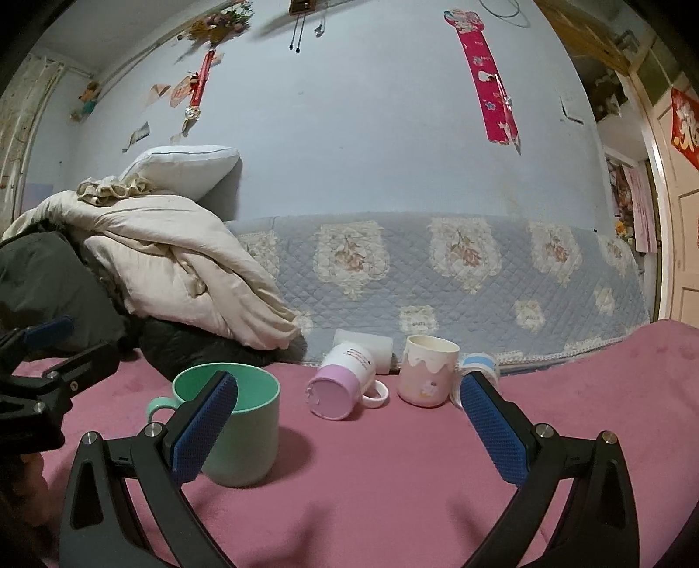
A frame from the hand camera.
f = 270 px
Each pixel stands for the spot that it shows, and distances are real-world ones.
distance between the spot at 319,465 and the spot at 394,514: 9.0 centimetres
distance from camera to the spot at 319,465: 22.2 centimetres
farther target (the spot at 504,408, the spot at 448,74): the spot at 448,74
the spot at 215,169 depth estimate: 68.5 centimetres
